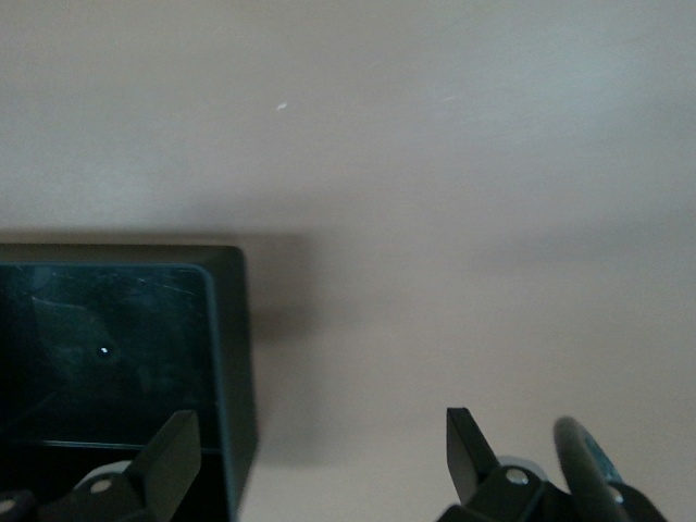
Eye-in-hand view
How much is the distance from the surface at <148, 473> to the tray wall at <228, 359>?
21.6 centimeters
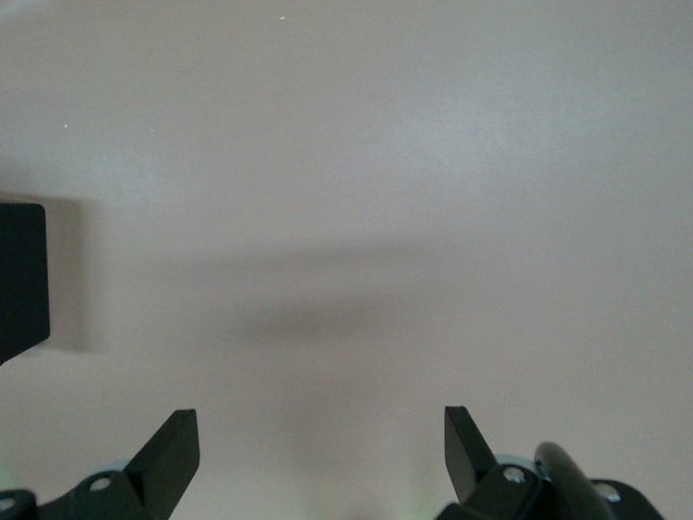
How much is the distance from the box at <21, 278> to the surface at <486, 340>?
67.9 centimeters
